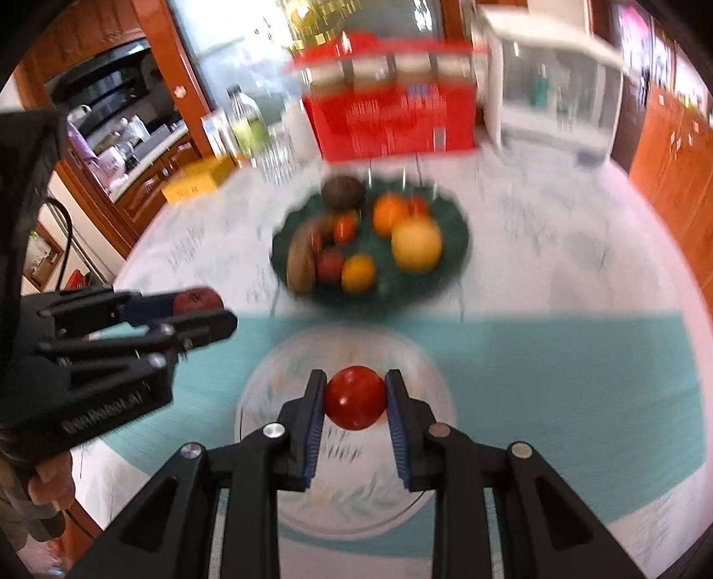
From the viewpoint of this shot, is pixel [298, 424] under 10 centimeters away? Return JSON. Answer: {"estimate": true}
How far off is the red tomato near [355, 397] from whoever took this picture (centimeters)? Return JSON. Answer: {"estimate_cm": 10.3}
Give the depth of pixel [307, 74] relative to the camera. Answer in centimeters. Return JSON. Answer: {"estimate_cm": 33.5}
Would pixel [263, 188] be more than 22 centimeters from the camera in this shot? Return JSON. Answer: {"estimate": true}
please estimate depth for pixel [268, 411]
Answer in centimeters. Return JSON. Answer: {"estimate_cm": 23.9}
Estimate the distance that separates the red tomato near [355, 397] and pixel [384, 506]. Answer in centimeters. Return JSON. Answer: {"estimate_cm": 15.2}
